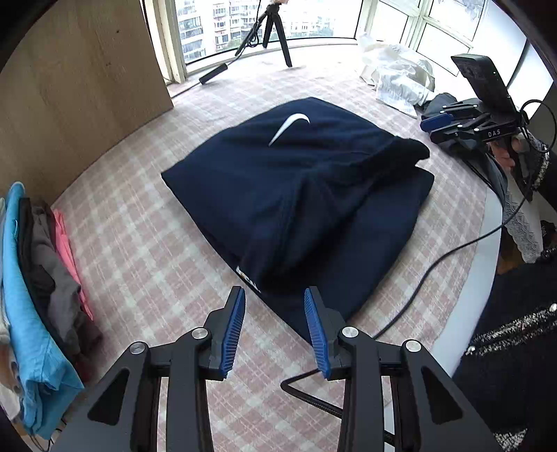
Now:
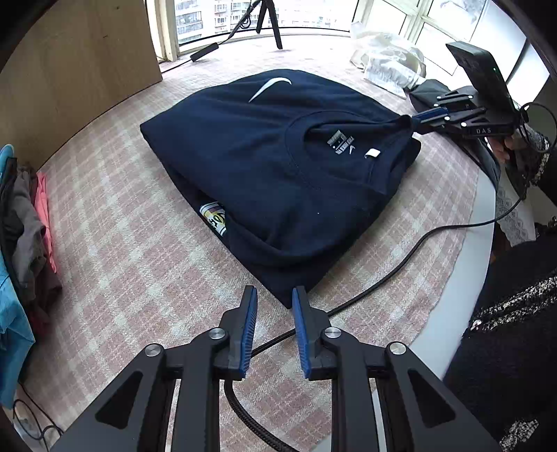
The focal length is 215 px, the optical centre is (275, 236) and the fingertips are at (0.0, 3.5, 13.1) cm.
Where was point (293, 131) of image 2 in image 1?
[314, 179]
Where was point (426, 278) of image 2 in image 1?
[433, 312]
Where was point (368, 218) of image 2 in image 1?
[385, 263]
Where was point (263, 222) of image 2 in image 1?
[289, 275]
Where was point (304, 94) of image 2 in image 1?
[321, 134]
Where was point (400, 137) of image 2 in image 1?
[413, 171]
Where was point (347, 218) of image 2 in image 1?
[367, 268]
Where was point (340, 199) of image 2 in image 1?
[360, 249]
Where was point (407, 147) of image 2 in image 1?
[420, 181]
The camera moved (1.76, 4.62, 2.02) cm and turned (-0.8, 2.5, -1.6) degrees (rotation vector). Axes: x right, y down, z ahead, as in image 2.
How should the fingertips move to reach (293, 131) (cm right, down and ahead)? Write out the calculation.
Match in image 1: (314, 179)
Lens distortion: too large to triangulate
Depth by eye ≈ 19.4 cm
Right of the camera ≈ 1.8 cm
Down from the camera ≈ -10.5 cm
Offset = (right, down, depth) - fingertips = (1.8, -10.5, 19.4) - (0.0, 3.5, 13.1) = (1.8, -14.0, 6.3) cm
Between the fingers? no
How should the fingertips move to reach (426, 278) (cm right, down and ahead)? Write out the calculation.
Match in image 1: (433, 312)
Lens distortion: too large to triangulate
Depth by eye ≈ 17.1 cm
Right of the camera ≈ 15.0 cm
Down from the camera ≈ 4.1 cm
Offset = (right, down, depth) - fingertips = (15.0, 4.1, 17.1) - (0.0, 3.5, 13.1) = (15.0, 0.6, 4.0) cm
Between the fingers? no
